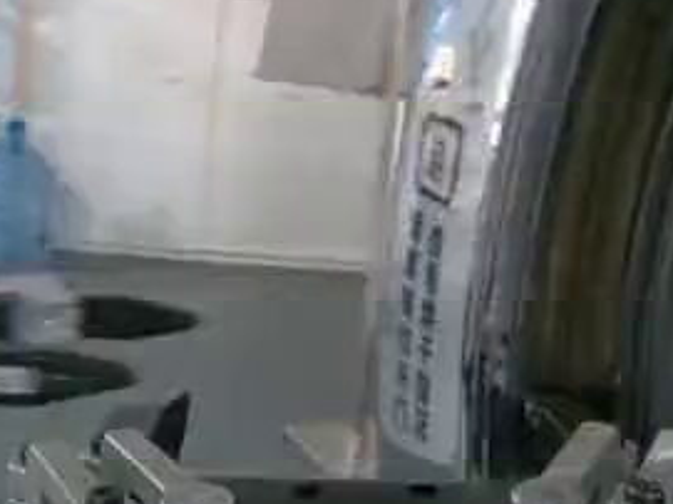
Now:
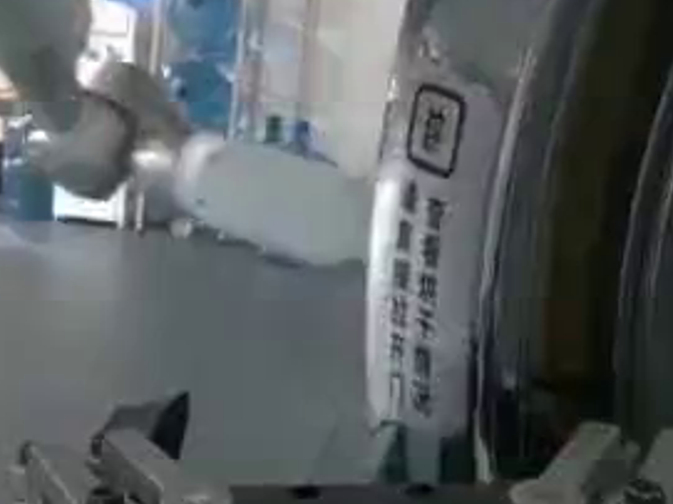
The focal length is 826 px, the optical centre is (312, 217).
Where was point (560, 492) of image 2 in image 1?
on the gripper
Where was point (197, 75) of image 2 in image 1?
out of view
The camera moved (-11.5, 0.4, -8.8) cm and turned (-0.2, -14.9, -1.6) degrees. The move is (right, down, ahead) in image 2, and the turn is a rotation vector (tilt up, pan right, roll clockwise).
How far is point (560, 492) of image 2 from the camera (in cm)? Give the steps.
In image 1: it moves with the camera, so can't triangulate
Estimated depth ≈ 14.4 cm
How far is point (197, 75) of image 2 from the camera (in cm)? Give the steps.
In image 1: out of view, so can't triangulate
Estimated depth ≈ 172.9 cm
